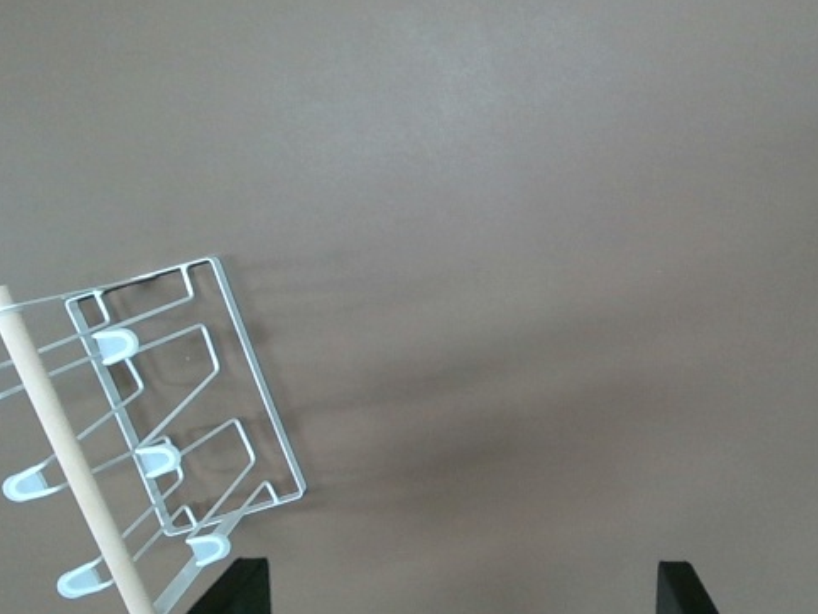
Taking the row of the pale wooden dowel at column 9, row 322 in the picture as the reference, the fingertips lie below it.
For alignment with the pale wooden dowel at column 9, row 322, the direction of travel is left.
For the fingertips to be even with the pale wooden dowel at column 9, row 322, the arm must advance 22.3 centimetres.
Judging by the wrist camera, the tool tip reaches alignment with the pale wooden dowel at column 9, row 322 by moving up.
